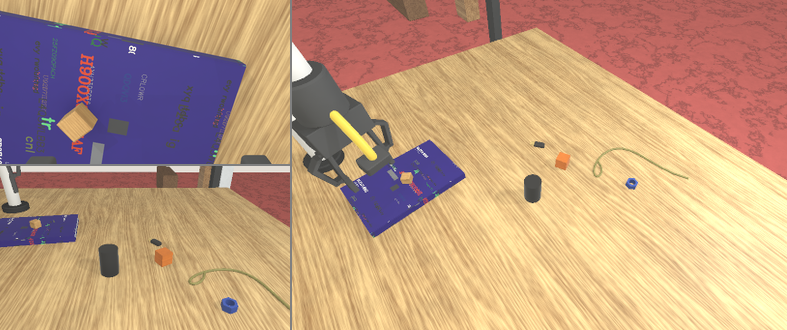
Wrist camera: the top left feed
(1) Where along the depth axis is the book at pixel 121,86, counting from the camera?
Solution: 8.0 inches
(2) please estimate depth for the point at 27,59
Solution: 7.9 inches
(3) From this vantage point, how far off is the cube at pixel 77,122?
Solution: 7.5 inches
(4) Which has more distance from the camera: the point at 99,75 or the point at 283,157?
Solution: The point at 283,157
(5) i need the depth for the point at 247,93
Solution: 8.5 inches
(6) More than 10 inches between the camera and the point at 117,141? Yes or no?
Solution: No
(7) How far does the camera sit from the point at 155,29?
Solution: 8.1 inches
